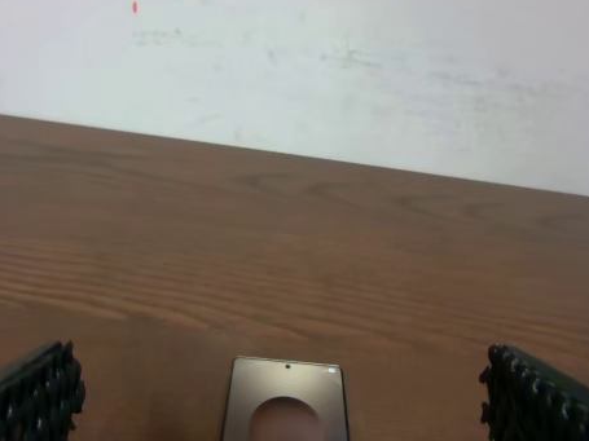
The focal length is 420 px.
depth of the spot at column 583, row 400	68 mm
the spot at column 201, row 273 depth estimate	370 mm
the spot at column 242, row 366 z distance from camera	284 mm
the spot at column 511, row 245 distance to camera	492 mm
